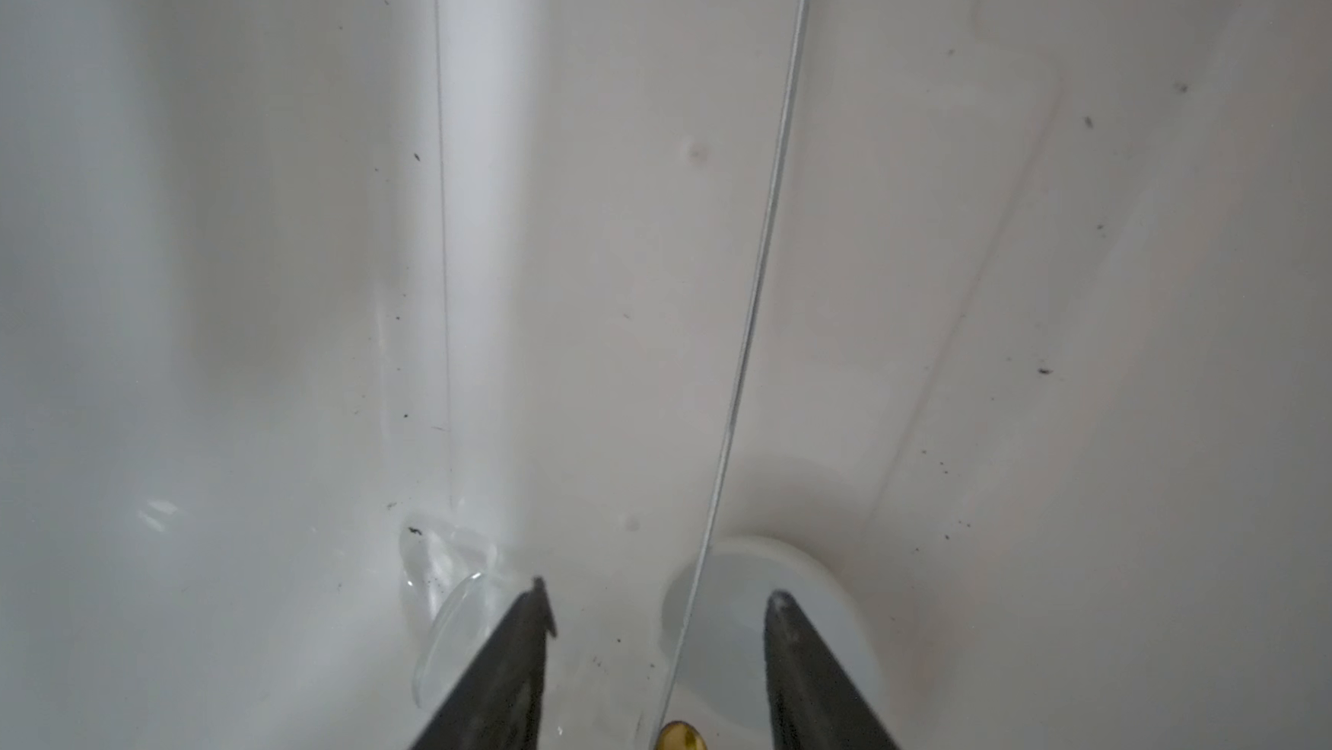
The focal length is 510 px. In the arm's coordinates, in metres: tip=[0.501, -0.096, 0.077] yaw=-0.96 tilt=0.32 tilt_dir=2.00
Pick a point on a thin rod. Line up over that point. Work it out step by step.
Thin rod: pixel (793, 78)
Going straight down, the gripper lands at: (714, 435)
Error right in the image ≈ 0.013 m
Error up in the image ≈ 0.086 m
Image right, in the arm's axes = (cos(yaw), sin(yaw)) = (cos(-0.96), sin(-0.96)) = (0.574, -0.819)
Image up, in the arm's axes = (-sin(yaw), cos(yaw)) = (0.819, 0.574)
Move = error right * image right + error up * image up = 0.013 * (0.574, -0.819) + 0.086 * (0.819, 0.574) = (0.078, 0.039) m
Target = tip + move = (0.501, -0.096) + (0.078, 0.039) = (0.579, -0.057) m
Length of the move = sqrt(0.078^2 + 0.039^2) = 0.087 m
Lined up already (within 0.02 m)? 0.087 >= 0.02, so no
